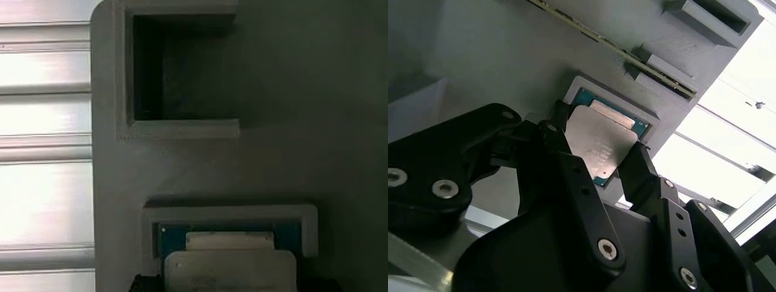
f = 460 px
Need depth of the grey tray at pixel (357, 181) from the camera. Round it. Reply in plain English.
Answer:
It's 16 centimetres away.
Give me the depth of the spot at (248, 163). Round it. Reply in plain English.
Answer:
16 centimetres, roughly.
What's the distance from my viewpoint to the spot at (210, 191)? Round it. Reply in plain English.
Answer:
The camera is 16 centimetres from the spot at (210, 191).
